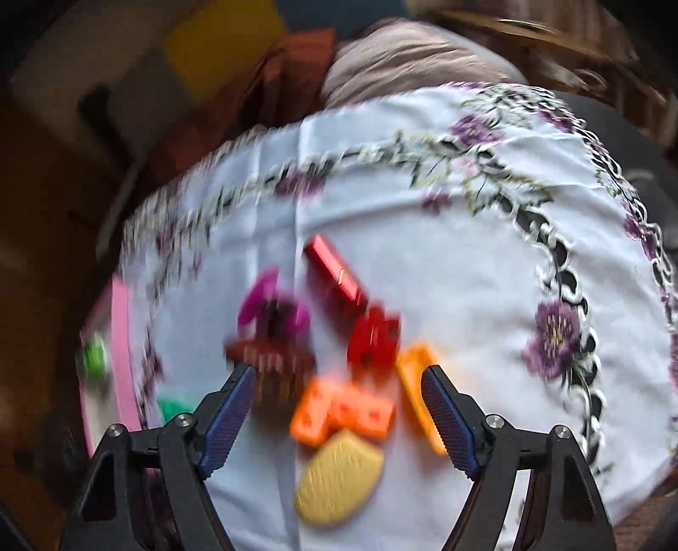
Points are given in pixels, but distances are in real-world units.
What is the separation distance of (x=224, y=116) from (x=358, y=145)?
17.70 inches

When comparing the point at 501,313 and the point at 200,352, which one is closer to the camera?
the point at 501,313

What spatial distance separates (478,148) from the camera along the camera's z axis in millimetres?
212

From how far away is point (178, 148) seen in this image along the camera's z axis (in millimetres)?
529

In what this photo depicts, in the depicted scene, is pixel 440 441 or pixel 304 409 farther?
pixel 304 409

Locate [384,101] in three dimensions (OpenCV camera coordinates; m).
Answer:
(0.064, -0.269, 0.281)

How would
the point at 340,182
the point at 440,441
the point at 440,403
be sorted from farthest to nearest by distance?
the point at 340,182 > the point at 440,441 > the point at 440,403

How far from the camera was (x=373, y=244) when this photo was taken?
8.33 inches

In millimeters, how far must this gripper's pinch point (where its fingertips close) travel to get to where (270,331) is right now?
59

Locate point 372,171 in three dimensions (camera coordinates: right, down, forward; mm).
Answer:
(36, -126, 240)

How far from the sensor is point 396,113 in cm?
26.5

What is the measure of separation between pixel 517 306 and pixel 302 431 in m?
0.17

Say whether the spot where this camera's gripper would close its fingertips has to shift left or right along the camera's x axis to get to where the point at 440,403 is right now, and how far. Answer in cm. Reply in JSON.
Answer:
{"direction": "right", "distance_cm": 3.8}

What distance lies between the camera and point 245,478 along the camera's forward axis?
16.7 centimetres

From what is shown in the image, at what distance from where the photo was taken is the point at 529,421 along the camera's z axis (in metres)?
0.12

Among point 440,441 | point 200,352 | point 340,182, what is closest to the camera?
point 440,441

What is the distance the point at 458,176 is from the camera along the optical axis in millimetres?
208

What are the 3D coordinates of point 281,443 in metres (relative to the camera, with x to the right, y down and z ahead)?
(-0.042, 0.111, 0.172)

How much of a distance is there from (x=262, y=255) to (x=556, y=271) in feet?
0.87

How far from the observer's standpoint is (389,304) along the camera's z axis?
0.19 meters

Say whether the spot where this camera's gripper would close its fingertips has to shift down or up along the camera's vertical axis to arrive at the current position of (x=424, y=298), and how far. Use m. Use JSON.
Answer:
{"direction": "up", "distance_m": 0.035}

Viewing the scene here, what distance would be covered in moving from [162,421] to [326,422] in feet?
0.65

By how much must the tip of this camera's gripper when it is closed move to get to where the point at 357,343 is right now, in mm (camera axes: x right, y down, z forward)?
(13, -5, 43)

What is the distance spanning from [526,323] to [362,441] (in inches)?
5.48

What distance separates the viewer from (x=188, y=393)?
0.702 feet

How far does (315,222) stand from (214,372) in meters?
0.17

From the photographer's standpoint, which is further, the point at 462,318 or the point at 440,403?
the point at 462,318
